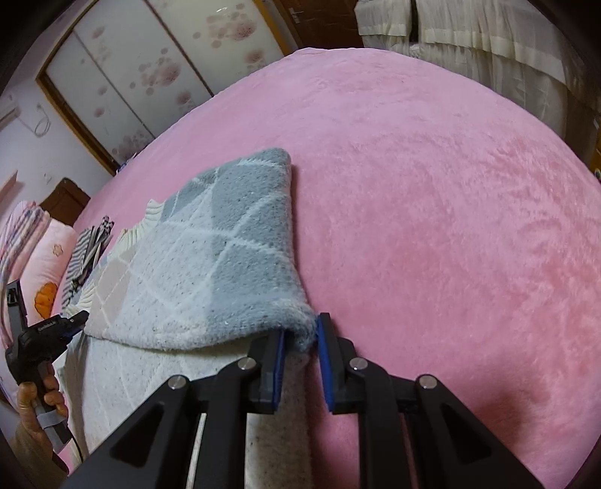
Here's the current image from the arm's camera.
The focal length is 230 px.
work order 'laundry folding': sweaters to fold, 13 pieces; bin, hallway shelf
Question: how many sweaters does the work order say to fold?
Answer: 13 pieces

Question: In this picture, how far from the camera is the pink bed seen at (432, 188)? Answer in m.
Answer: 0.128 m or so.

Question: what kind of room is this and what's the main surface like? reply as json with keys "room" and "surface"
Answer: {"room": "bedroom", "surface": "fuzzy pink bed cover"}

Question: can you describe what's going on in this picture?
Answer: a gripper with two dark jaws is at the edge of a fuzzy pink bed, right by the corner of a soft grey and white knit garment with a diamond pattern. on the left, a hand is holding another black gripper at the other side of the garment. there's a striped cloth and some bedding further back, plus a cabinet with flower-patterned sliding doors.

